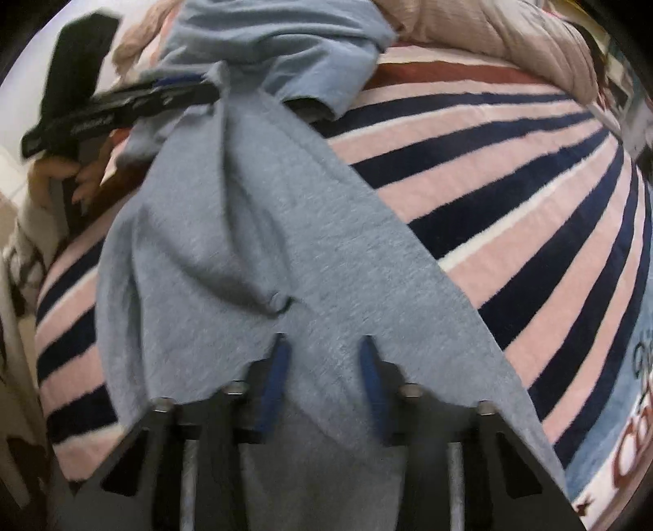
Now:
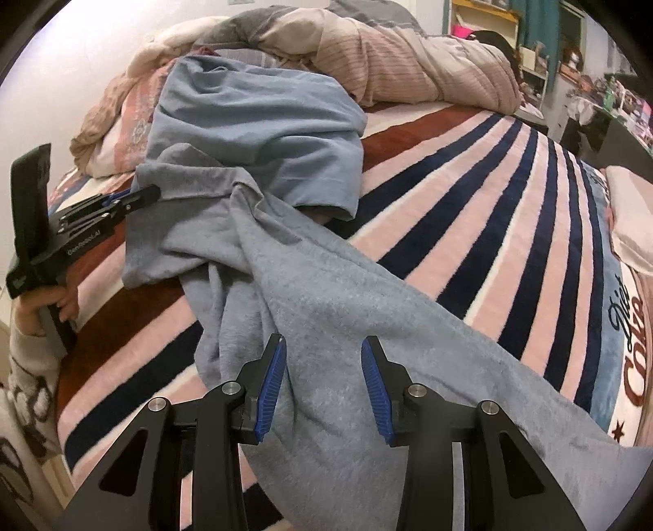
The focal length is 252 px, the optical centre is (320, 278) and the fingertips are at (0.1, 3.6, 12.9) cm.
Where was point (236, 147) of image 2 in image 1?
[233, 45]
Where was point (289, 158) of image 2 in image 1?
[283, 55]
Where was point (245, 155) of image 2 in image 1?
[241, 53]
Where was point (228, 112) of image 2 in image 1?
[234, 17]
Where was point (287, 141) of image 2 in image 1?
[282, 38]
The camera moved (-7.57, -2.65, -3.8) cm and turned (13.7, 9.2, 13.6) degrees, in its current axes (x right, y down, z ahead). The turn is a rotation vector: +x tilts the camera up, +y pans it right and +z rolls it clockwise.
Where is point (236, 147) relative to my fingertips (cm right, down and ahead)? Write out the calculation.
In image 1: (233, 45)
Lens distortion: too large to triangulate
Depth by eye ≈ 22.1 cm
Right of the camera ≈ -8.5 cm
Down from the camera ≈ -13.3 cm
Offset = (right, down, depth) − fingertips = (-8.5, -13.3, 22.1) − (0.1, 3.6, 12.9) = (-8.6, -16.9, 9.2) cm
Between the fingers? no
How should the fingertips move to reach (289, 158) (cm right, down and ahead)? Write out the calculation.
In image 1: (283, 55)
Lens distortion: too large to triangulate
Depth by eye ≈ 23.4 cm
Right of the camera ≈ -3.1 cm
Down from the camera ≈ -12.1 cm
Offset = (right, down, depth) − fingertips = (-3.1, -12.1, 23.4) − (0.1, 3.6, 12.9) = (-3.2, -15.7, 10.5) cm
Between the fingers? no
